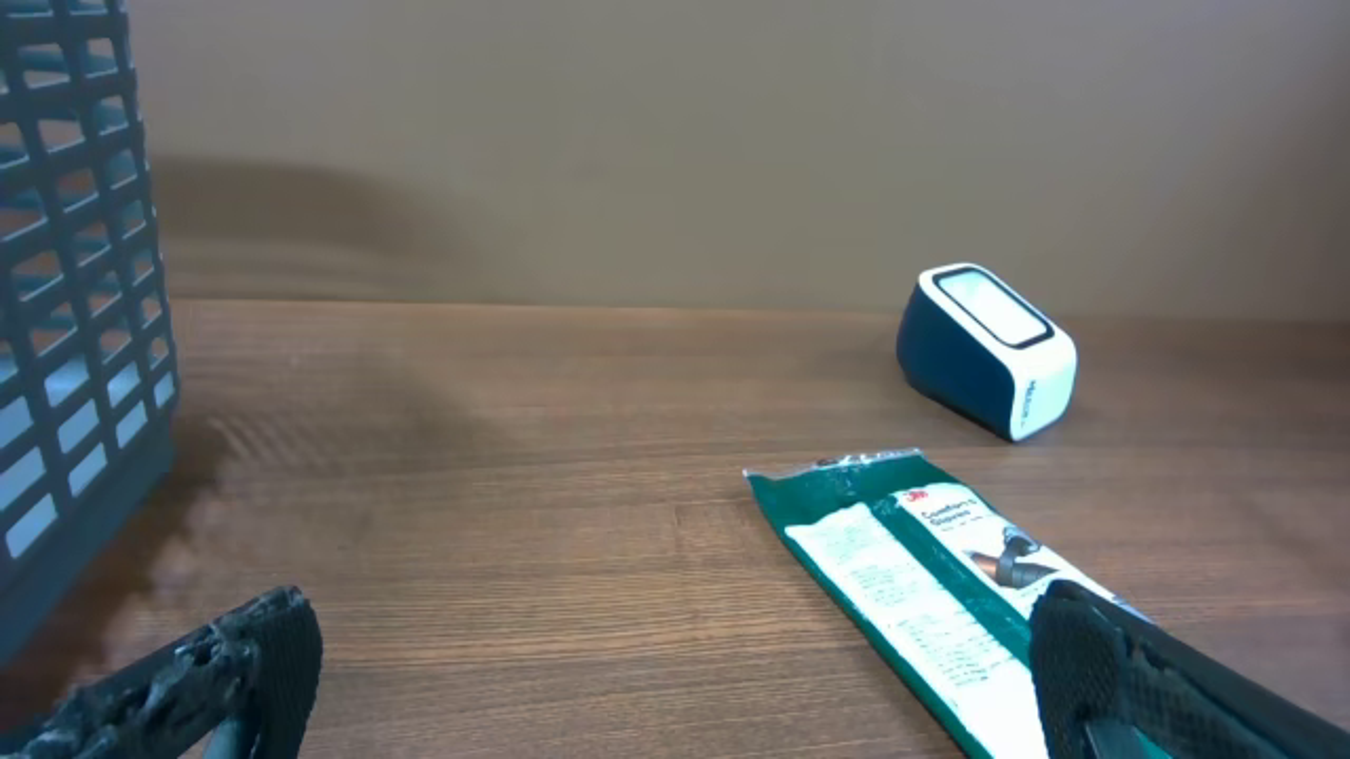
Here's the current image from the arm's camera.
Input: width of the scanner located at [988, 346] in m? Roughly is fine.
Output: Around 0.14 m, I'd say.
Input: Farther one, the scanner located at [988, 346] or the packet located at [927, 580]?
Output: The more distant is the scanner.
